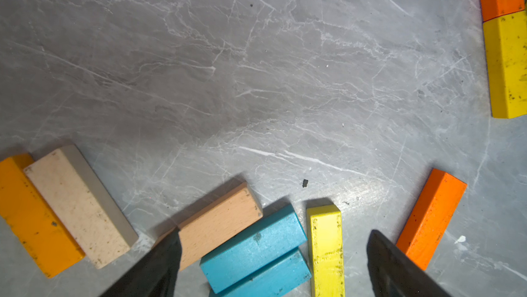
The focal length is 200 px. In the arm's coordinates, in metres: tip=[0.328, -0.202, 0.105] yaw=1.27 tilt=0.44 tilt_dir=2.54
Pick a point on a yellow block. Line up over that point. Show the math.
Yellow block: at (505, 29)
Spot straight below the gripper: (262, 180)
Error right in the picture ~ 0.223 m
Error up in the picture ~ 0.129 m
Picture right, in the arm's axes = (cos(yaw), sin(yaw)) = (cos(1.27), sin(1.27)) = (0.296, 0.955)
Picture up, in the arm's axes = (-sin(yaw), cos(yaw)) = (-0.955, 0.296)
Move = error right * picture right + error up * picture up = 0.223 * (0.296, 0.955) + 0.129 * (-0.955, 0.296) = (-0.057, 0.251) m
New position = tip + move = (0.328, -0.202) + (-0.057, 0.251) = (0.271, 0.049) m
Length of the move = sqrt((-0.057)**2 + 0.251**2) = 0.257 m
Already lined up (within 0.02 m)? 0.257 >= 0.02, so no
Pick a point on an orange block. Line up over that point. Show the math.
Orange block: at (442, 191)
Spot straight below the gripper: (262, 180)
Error right in the picture ~ 0.171 m
Error up in the picture ~ -0.013 m
Picture right, in the arm's axes = (cos(yaw), sin(yaw)) = (cos(1.27), sin(1.27)) = (0.296, 0.955)
Picture up, in the arm's axes = (-sin(yaw), cos(yaw)) = (-0.955, 0.296)
Move = error right * picture right + error up * picture up = 0.171 * (0.296, 0.955) + (-0.013) * (-0.955, 0.296) = (0.063, 0.159) m
New position = tip + move = (0.328, -0.202) + (0.063, 0.159) = (0.391, -0.043) m
Length of the move = sqrt(0.063**2 + 0.159**2) = 0.171 m
Already lined up (within 0.02 m)? 0.171 >= 0.02, so no
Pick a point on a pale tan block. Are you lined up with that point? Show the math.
Pale tan block: at (63, 177)
Spot straight below the gripper: (262, 180)
Error right in the picture ~ -0.147 m
Error up in the picture ~ 0.013 m
Picture right, in the arm's axes = (cos(yaw), sin(yaw)) = (cos(1.27), sin(1.27)) = (0.296, 0.955)
Picture up, in the arm's axes = (-sin(yaw), cos(yaw)) = (-0.955, 0.296)
Move = error right * picture right + error up * picture up = -0.147 * (0.296, 0.955) + 0.013 * (-0.955, 0.296) = (-0.056, -0.137) m
New position = tip + move = (0.328, -0.202) + (-0.056, -0.137) = (0.272, -0.339) m
Length of the move = sqrt((-0.056)**2 + (-0.137)**2) = 0.148 m
Lined up (within 0.02 m)? 0.148 >= 0.02, so no
